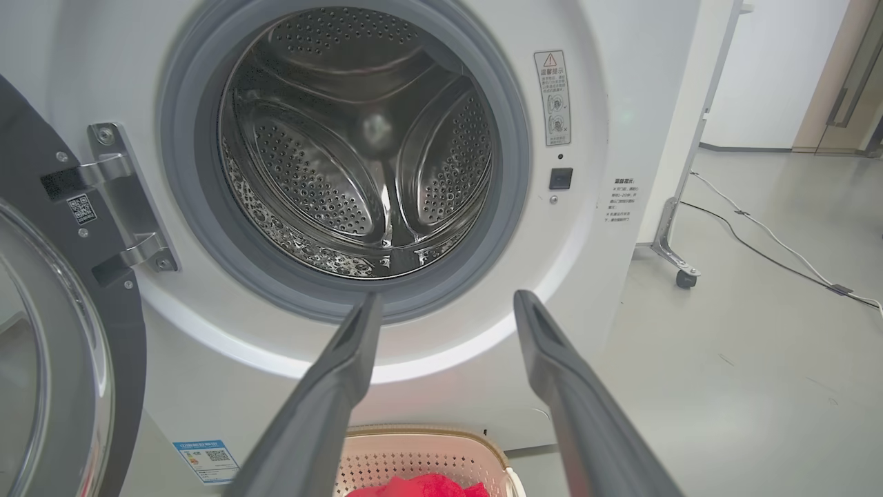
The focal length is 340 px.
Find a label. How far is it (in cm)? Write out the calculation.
Position in the image: (547, 59)
Edge pixels: (548, 51), (561, 144)
Span in pixels = √((561 − 548)² + (144 − 51)²) = 94 px
True span ≈ 7.8 cm
Depth = focal length × true span ÷ span in pixels = 340 × 7.8 ÷ 94 = 28.2 cm
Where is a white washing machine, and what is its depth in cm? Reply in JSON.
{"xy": [483, 206], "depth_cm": 35.5}
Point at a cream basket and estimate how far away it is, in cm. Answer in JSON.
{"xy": [405, 451], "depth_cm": 42.6}
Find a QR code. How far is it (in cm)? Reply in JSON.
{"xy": [216, 454], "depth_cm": 41.6}
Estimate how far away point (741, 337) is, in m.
0.78
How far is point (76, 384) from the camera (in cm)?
18.5
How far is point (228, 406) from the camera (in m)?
0.38
